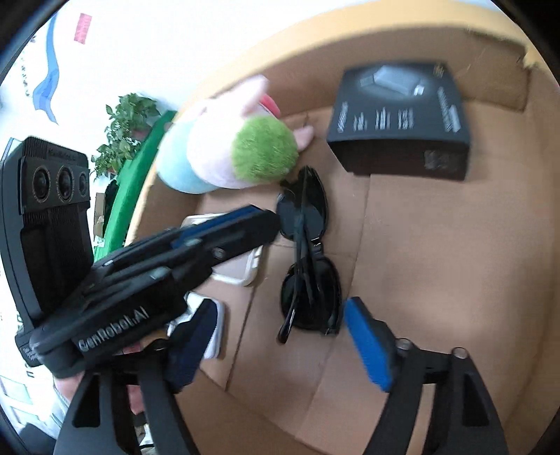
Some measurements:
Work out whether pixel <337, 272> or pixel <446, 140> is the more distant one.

pixel <337, 272>

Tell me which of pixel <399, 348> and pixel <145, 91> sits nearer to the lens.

pixel <399, 348>

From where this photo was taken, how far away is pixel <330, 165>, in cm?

18.1 cm

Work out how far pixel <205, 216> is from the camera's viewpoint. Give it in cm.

26.1 cm

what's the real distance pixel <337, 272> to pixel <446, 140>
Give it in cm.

11.5 cm

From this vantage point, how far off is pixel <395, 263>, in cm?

12.8 cm

